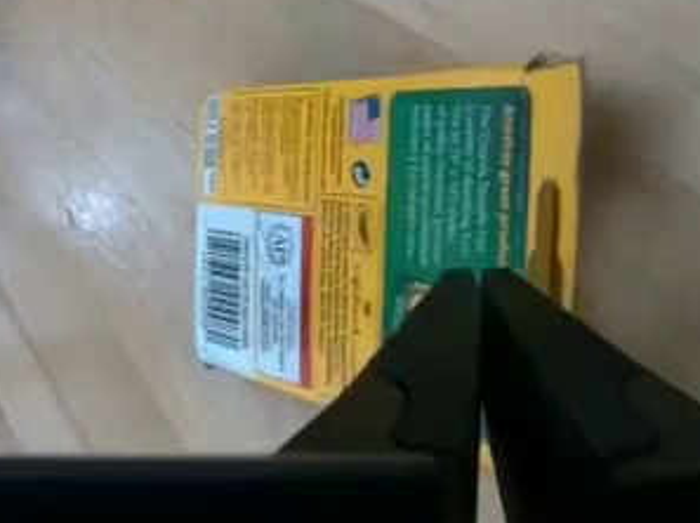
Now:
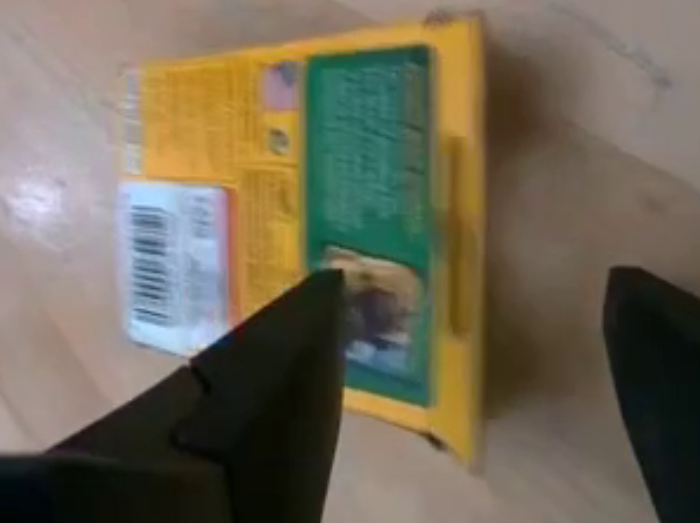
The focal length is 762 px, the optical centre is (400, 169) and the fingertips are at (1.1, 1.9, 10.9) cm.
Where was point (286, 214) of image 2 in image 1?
[365, 246]
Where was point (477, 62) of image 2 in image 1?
[575, 109]
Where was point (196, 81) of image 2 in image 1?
[279, 109]
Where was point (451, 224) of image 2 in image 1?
[539, 267]
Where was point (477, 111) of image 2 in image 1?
[573, 158]
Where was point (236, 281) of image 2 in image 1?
[310, 309]
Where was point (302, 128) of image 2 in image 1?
[386, 162]
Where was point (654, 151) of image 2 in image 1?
out of view
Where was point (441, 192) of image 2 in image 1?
[529, 233]
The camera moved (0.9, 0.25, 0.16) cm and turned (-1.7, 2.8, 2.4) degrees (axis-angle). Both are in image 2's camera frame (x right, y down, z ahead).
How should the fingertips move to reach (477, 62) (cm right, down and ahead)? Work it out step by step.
Same point in image 1: (575, 109)
Lens distortion: small
Corrected for the turn = (575, 109) rotated by (1.7, -2.8, -2.4) degrees = (534, 80)
Disparity in x = 534 − 477 = 57 px
Pixels from centre = 534 − 400 = 134 px
Depth = (focal length × move right − pixels from centre × move ahead) ÷ disparity = (762 × 0.9 − 134 × 0.16) ÷ 57 = (685.8 − 21.44) ÷ 57 = 664.36 ÷ 57 = 11.7 cm
Right of the camera = (x − centre x) × depth ÷ focal length = (477 − 400) × 11.7 ÷ 762 = 1.2 cm
Down from the camera = (y − centre y) × depth ÷ focal length = (62 − 169) × 11.7 ÷ 762 = -1.6 cm
Offset = (right, down, depth) − fingertips = (1.2, -1.6, 11.7) − (1.1, 1.9, 10.9) = (0.1, -3.5, 0.8) cm
If I closed now, would that point be between the fingertips? no
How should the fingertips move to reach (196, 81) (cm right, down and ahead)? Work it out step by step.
Same point in image 1: (279, 109)
Lens distortion: small
Corrected for the turn = (279, 109) rotated by (1.7, -2.8, -2.4) degrees = (237, 92)
Disparity in x = 237 − 196 = 41 px
Pixels from centre = 237 − 400 = -163 px
Depth = (focal length × move right − pixels from centre × move ahead) ÷ disparity = (762 × 0.9 − (-163) × 0.16) ÷ 41 = (685.8 − (-26.08)) ÷ 41 = 711.88 ÷ 41 = 17.4 cm
Right of the camera = (x − centre x) × depth ÷ focal length = (196 − 400) × 17.4 ÷ 762 = -4.7 cm
Down from the camera = (y − centre y) × depth ÷ focal length = (81 − 169) × 17.4 ÷ 762 = -2.0 cm
Offset = (right, down, depth) − fingertips = (-4.7, -2.0, 17.4) − (1.1, 1.9, 10.9) = (-5.8, -3.9, 6.5) cm
If I closed now, would that point be between the fingertips? no
